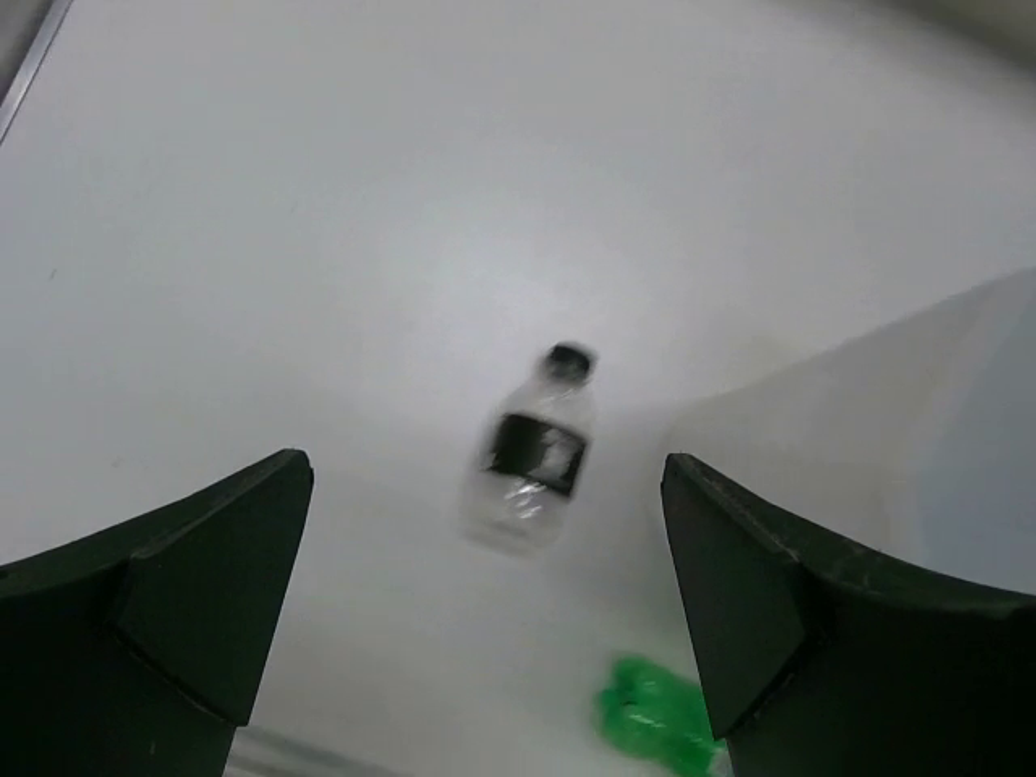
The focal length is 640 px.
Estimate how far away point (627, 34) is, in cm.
52.5
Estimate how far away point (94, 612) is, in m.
0.07
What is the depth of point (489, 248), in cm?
48.8
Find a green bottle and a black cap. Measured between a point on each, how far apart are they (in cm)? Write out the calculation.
Green bottle: at (653, 716), depth ≈ 42.0 cm
Black cap: at (570, 363), depth ≈ 48.7 cm
Offset across the image ≈ 24.3 cm
Depth offset = 48.7 - 42.0 = 6.7 cm
Distance = sqrt(offset across the image^2 + depth offset^2) = sqrt(24.3^2 + 6.7^2) = 25.2 cm
